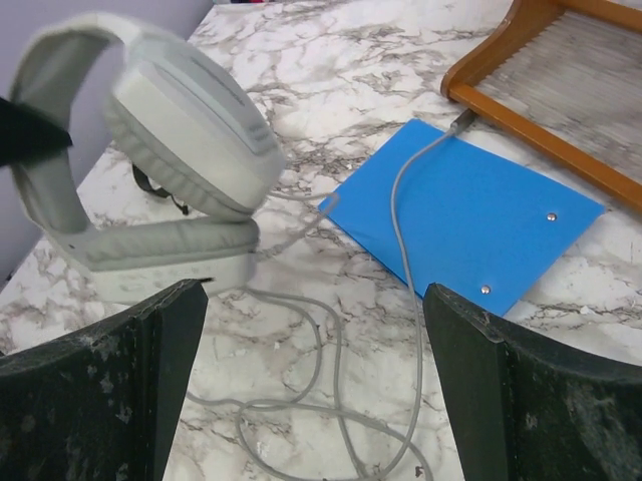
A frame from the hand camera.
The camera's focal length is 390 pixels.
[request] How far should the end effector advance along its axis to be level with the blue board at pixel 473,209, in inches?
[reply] ~7.3 in
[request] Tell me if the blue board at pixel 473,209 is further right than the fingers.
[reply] Yes
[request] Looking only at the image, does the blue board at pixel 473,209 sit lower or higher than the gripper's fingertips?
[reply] Higher
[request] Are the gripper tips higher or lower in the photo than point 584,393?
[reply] Higher
